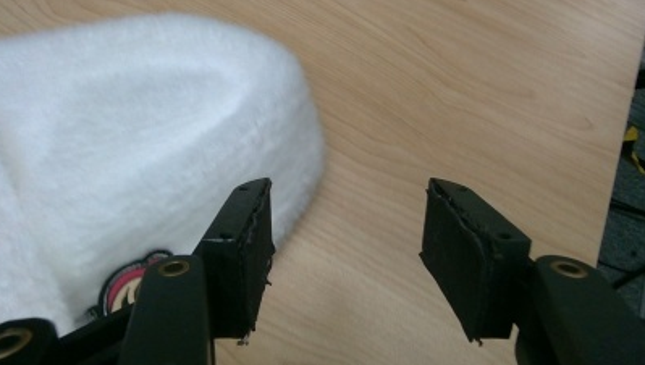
Point column 320, row 159 has a depth from the camera of seven inches.
The 3D distance between the beanie near column 123, row 134 and point column 535, row 62 comes to eleven inches.
The image puts the beanie near column 123, row 134 at a depth of seven inches.
Along the camera's viewing axis, point column 181, row 57 is seven inches out.
Ranking point column 243, row 231 and point column 403, row 243 by depth, the farther comes out as point column 403, row 243.
From the viewpoint of this photo, point column 535, row 62 is ten inches away.
